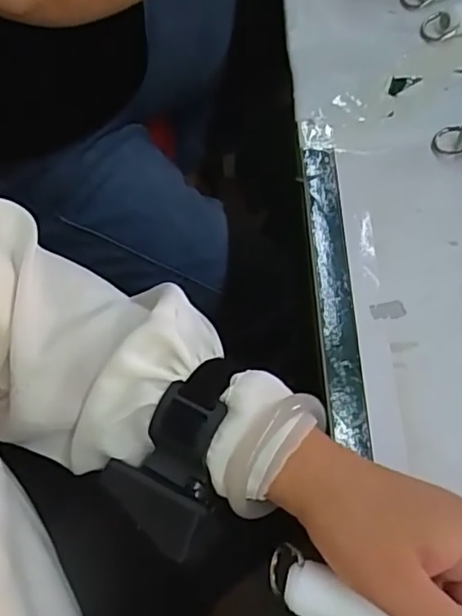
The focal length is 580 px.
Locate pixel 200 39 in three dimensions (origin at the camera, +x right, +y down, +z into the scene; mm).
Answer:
(-39, -349, 751)

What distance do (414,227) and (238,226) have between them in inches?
28.48

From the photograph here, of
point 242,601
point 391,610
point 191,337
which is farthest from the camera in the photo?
point 242,601

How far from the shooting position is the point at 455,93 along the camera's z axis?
47.6 cm

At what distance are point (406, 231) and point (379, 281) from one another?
0.050 meters

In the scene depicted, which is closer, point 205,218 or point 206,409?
point 206,409

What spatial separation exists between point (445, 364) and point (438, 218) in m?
0.121

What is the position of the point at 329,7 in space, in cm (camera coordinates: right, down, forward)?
(9.3, -28.3, 54.2)

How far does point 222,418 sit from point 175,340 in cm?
4.8

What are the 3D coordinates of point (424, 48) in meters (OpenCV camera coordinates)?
(0.171, -0.229, 0.505)

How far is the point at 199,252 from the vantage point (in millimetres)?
669

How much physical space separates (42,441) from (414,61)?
1.413 ft

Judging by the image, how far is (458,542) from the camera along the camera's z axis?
0.251 m

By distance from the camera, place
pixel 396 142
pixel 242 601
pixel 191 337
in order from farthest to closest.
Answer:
pixel 242 601
pixel 396 142
pixel 191 337

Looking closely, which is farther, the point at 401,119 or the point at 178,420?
the point at 401,119

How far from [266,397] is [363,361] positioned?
0.101 meters

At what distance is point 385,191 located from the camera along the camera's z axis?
16.79 inches

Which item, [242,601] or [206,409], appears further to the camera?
[242,601]

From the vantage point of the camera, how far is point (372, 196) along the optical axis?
0.424m

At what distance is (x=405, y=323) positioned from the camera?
0.381m

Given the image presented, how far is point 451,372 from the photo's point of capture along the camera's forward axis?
1.185 ft

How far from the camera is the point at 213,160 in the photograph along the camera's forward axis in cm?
101.7

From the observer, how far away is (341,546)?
0.833 ft
